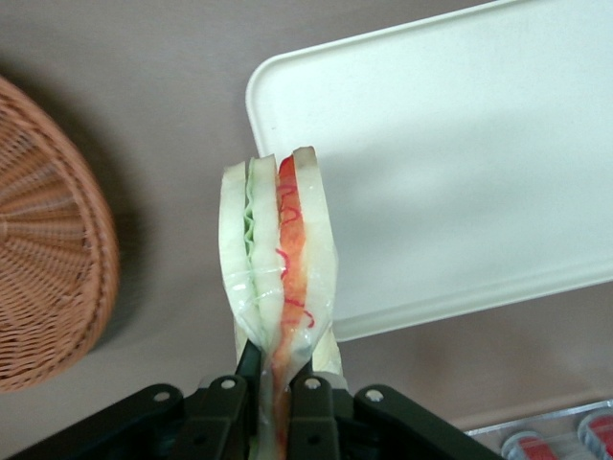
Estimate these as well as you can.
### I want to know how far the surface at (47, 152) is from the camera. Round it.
0.25 m

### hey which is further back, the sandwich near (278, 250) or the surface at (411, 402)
The sandwich near (278, 250)

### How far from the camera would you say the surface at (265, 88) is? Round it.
0.30 m

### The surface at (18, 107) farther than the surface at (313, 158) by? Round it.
0.06 m

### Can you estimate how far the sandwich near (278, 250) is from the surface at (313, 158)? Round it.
0.05 m

